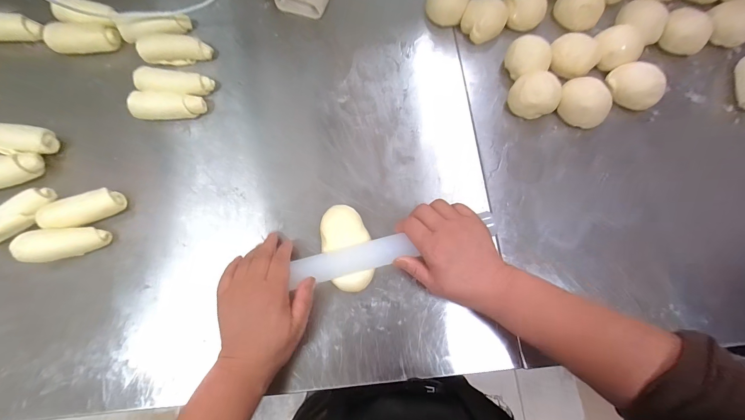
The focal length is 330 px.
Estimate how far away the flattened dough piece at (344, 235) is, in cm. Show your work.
Opposite edges: (341, 204), (351, 292)
True size ~ 10.8 cm
Size in pixels = sqrt((351 - 341)**2 + (292 - 204)**2) = 89 px
Distance = focal length * true size / size in pixels = 330 * 10.8 / 89 = 40.0 cm
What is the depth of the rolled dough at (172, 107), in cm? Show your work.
Opposite edges: (126, 104), (208, 108)
True size ~ 11.3 cm
Size in pixels = sqrt((208 - 126)**2 + (108 - 104)**2) = 82 px
Distance = focal length * true size / size in pixels = 330 * 11.3 / 82 = 45.5 cm
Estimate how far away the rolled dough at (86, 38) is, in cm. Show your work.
Opposite edges: (42, 37), (121, 40)
True size ~ 11.6 cm
Size in pixels = sqrt((121 - 42)**2 + (40 - 37)**2) = 79 px
Distance = focal length * true size / size in pixels = 330 * 11.6 / 79 = 48.5 cm
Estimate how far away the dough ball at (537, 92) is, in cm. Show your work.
Opposite edges: (507, 97), (561, 96)
True size ~ 7.4 cm
Size in pixels = sqrt((561 - 507)**2 + (97 - 96)**2) = 54 px
Distance = focal length * true size / size in pixels = 330 * 7.4 / 54 = 45.2 cm
